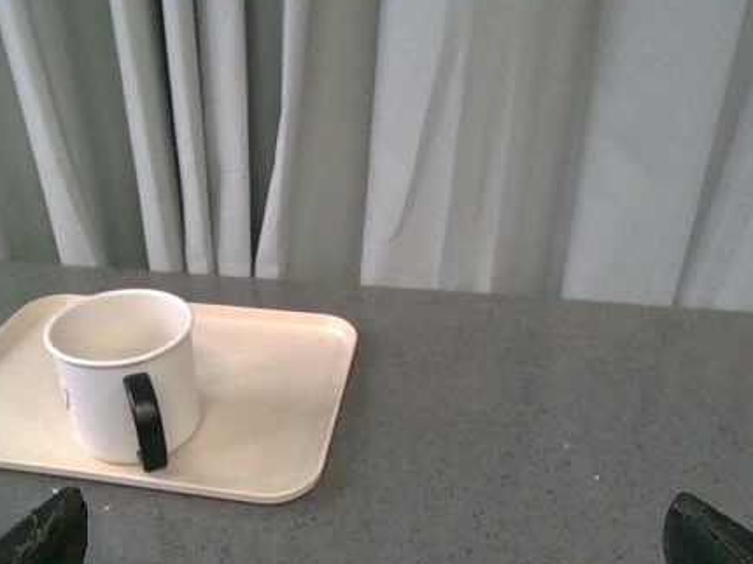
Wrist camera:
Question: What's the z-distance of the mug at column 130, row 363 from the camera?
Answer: about 41.2 cm

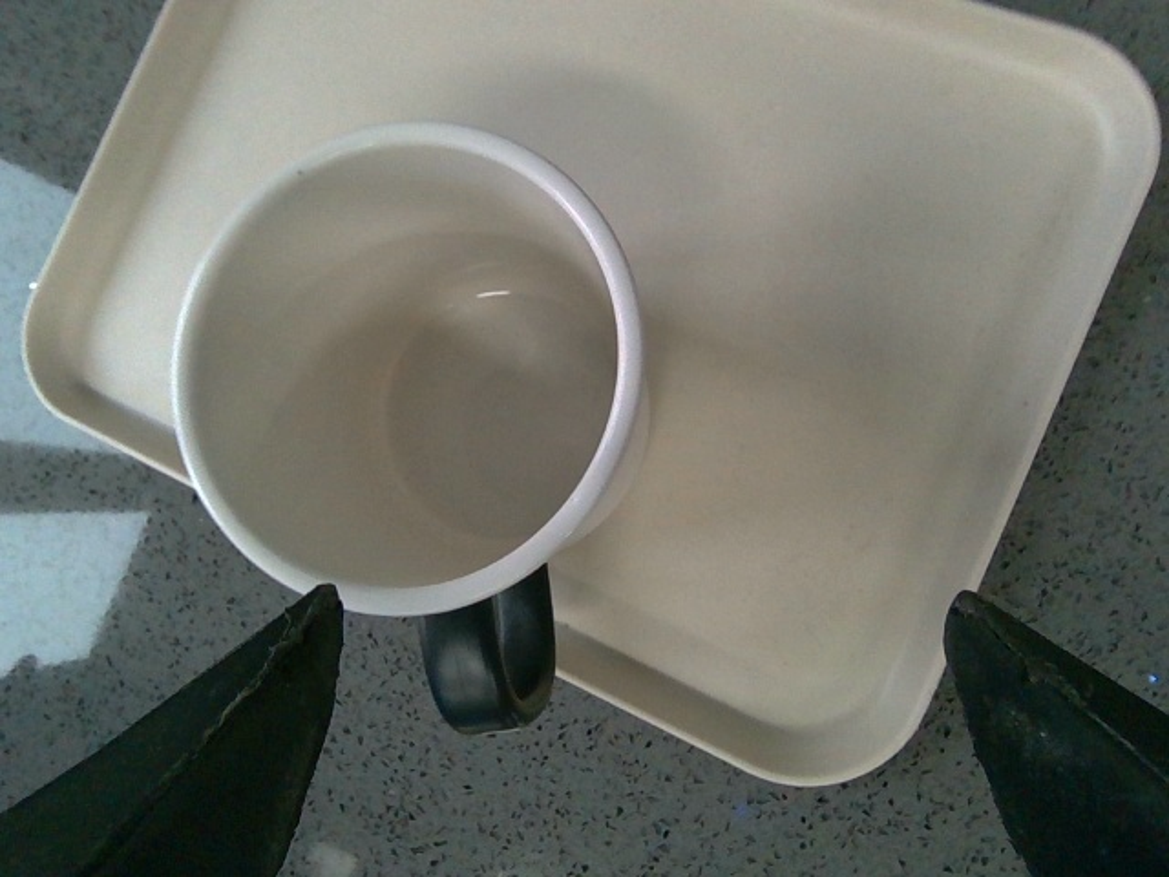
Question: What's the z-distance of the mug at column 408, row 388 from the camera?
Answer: about 22.5 cm

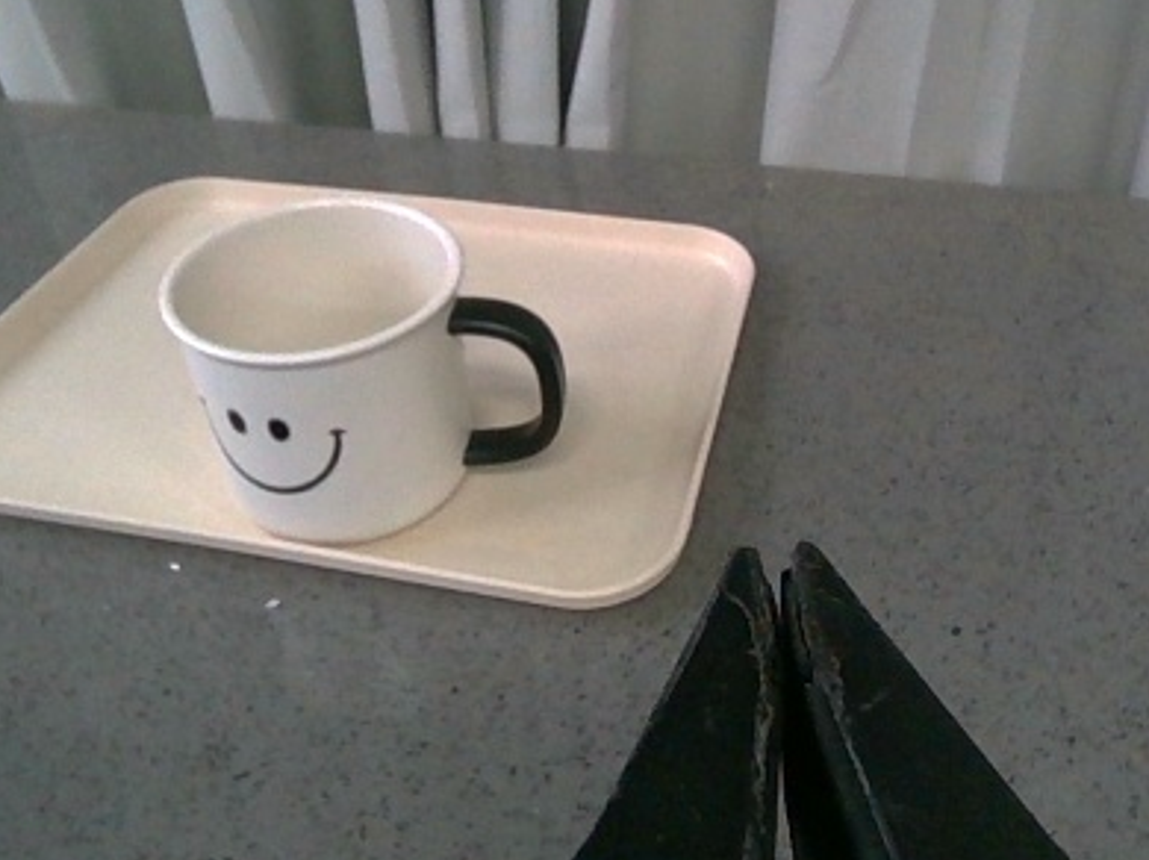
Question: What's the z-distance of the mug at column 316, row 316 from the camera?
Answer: about 42.2 cm

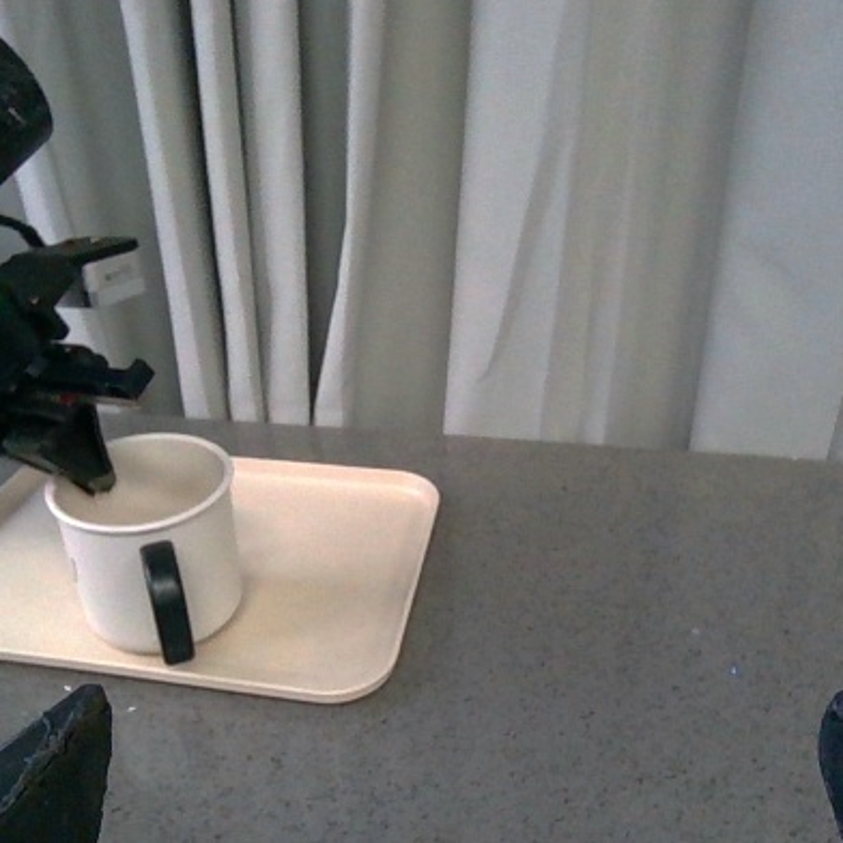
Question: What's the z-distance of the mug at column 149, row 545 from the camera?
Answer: about 41.2 cm

